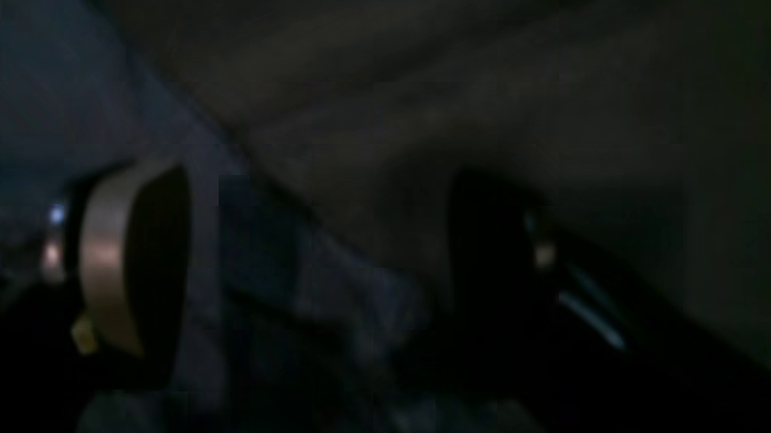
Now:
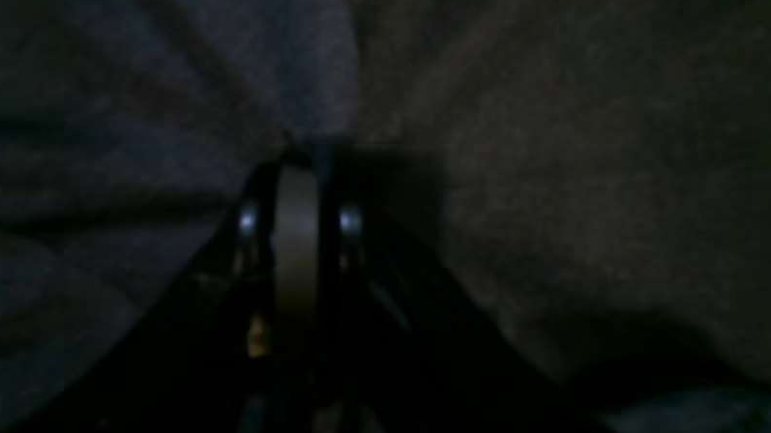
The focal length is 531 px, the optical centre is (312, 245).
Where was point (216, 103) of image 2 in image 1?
[11, 152]
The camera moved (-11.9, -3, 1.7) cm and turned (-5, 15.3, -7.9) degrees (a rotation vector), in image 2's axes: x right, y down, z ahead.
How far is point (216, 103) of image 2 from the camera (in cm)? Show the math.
In image 1: (11, 152)
Lens distortion: small
Without the rotation = (11, 152) rotated by (5, -15.3, 7.9) degrees = (-203, 14)
Parallax in x = -203 − 216 = -419 px
Pixels from centre = -203 − 312 = -515 px
Depth = (focal length × move right − pixels from centre × move ahead) / parallax = (531 × (-11.9) − (-515) × 1.7) / (-419) = (-6318.9 − (-875.5)) / (-419) = -5443.4 / (-419) = 13.0 cm
